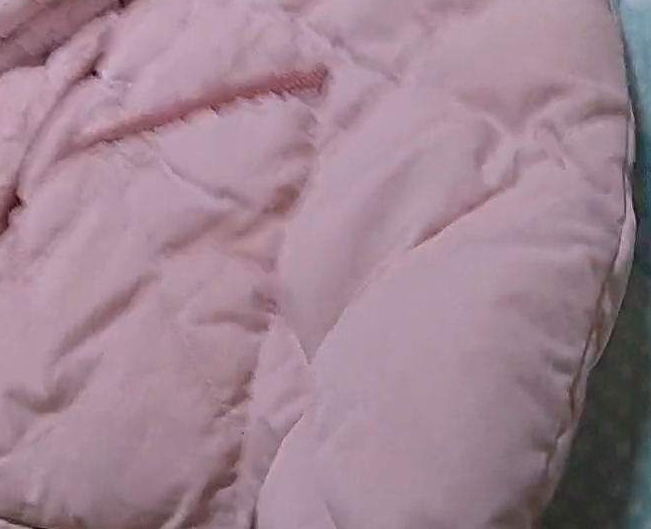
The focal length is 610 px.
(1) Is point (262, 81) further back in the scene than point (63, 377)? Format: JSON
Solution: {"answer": true}
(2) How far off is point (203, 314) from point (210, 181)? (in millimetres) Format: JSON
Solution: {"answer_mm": 48}
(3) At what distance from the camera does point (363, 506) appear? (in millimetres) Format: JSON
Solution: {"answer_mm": 82}
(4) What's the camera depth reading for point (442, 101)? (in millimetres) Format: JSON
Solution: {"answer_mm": 155}
